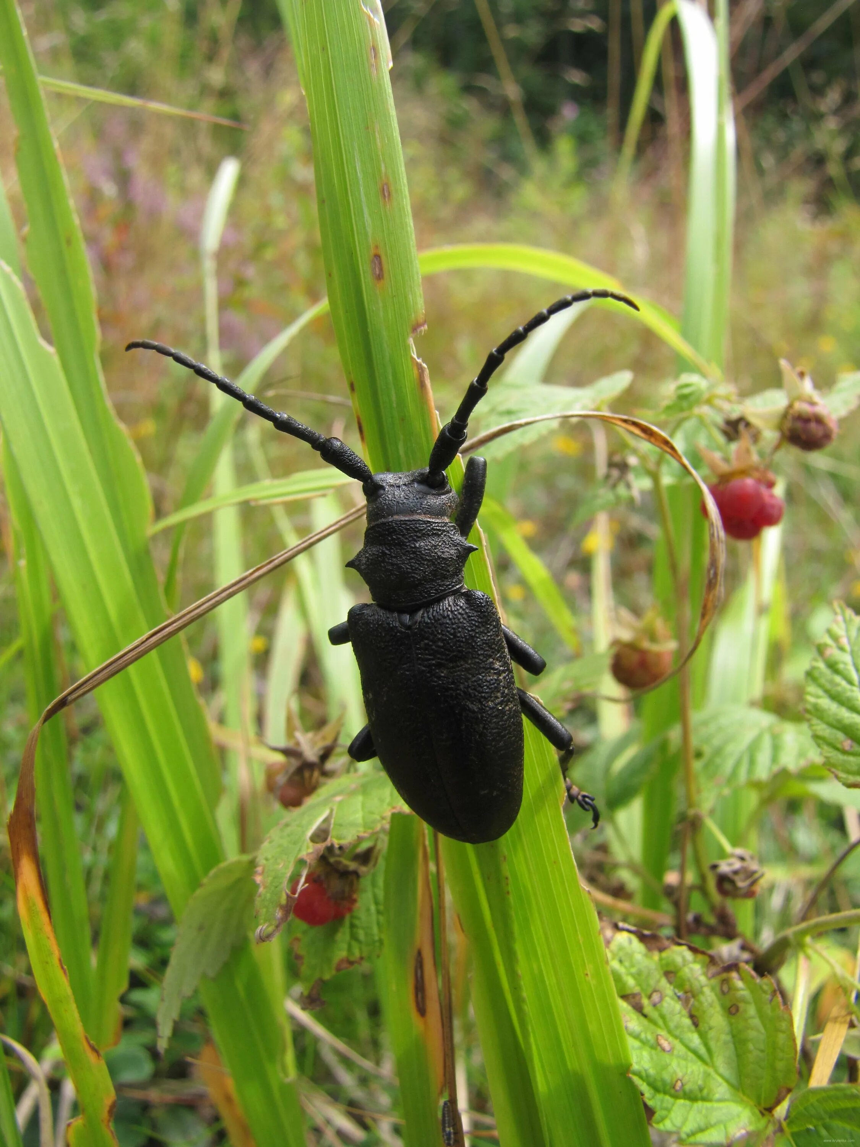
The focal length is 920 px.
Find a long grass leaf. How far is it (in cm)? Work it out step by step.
Pixel: (224, 435)
Opposite edges: (164, 593), (325, 299)
Size in pixels = √((325 − 164)² + (593 − 299)²) = 335 px
True size ≈ 3.6 cm
Distance = focal length × true size ÷ size in pixels = 920 × 3.6 ÷ 335 = 9.9 cm
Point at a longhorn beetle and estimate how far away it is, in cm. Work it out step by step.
Pixel: (434, 629)
Opposite edges: (392, 473), (484, 840)
Size in pixels = √((484 − 392)² + (840 − 473)²) = 378 px
True size ≈ 3.1 cm
Distance = focal length × true size ÷ size in pixels = 920 × 3.1 ÷ 378 = 7.5 cm
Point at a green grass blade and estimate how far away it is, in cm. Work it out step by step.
Pixel: (228, 529)
Opposite edges: (223, 162), (240, 850)
Size in pixels = √((240 − 223)² + (850 − 162)²) = 688 px
True size ≈ 9.8 cm
Distance = focal length × true size ÷ size in pixels = 920 × 9.8 ÷ 688 = 13.1 cm
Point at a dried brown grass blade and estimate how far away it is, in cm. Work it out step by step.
Pixel: (118, 664)
Opposite edges: (8, 826), (359, 506)
Size in pixels = √((359 − 8)² + (826 − 506)²) = 475 px
True size ≈ 3.9 cm
Distance = focal length × true size ÷ size in pixels = 920 × 3.9 ÷ 475 = 7.6 cm
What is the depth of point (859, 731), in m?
0.075
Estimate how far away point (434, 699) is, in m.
0.076
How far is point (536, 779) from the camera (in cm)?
7.6
